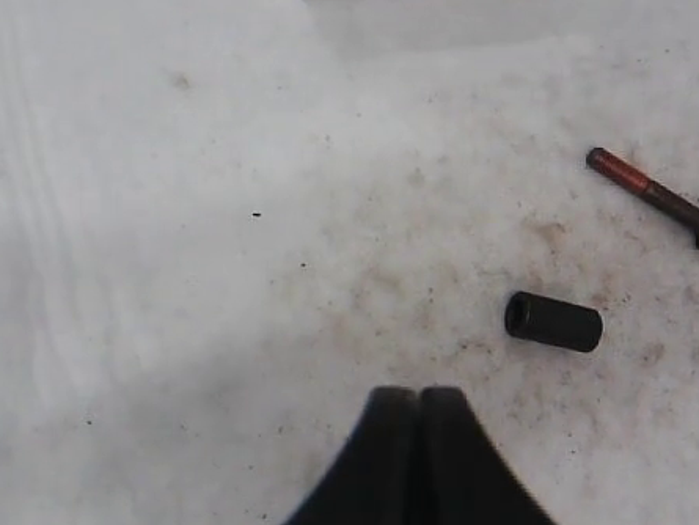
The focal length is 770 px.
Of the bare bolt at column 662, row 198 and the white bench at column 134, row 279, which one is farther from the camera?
The bare bolt.
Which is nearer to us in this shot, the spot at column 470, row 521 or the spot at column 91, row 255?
The spot at column 470, row 521.
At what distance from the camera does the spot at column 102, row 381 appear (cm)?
Roughly 24.7cm.
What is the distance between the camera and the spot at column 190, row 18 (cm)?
Roughly 28.0cm.
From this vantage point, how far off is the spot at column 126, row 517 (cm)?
Roughly 24.2cm.
